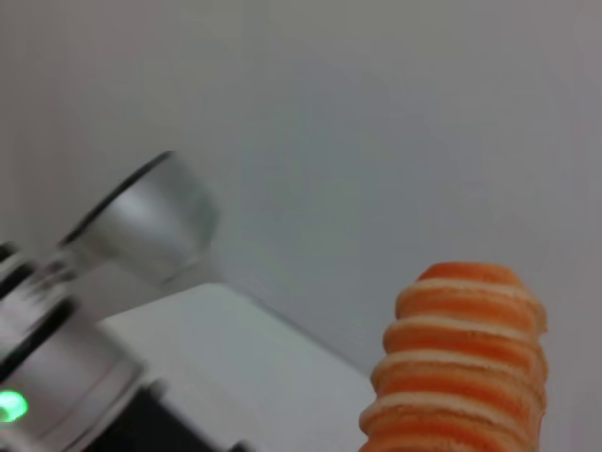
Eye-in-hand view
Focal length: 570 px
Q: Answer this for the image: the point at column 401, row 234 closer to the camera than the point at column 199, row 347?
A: yes
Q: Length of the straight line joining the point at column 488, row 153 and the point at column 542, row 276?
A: Best guess: 105 mm.
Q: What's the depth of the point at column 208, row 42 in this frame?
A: 612 mm or so.
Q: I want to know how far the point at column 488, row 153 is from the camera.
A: 434 mm from the camera.
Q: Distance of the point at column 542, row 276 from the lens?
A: Looks like 446 mm.
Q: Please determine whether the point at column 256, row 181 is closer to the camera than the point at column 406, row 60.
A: no
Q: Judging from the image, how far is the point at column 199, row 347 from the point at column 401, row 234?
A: It comes to 273 mm.
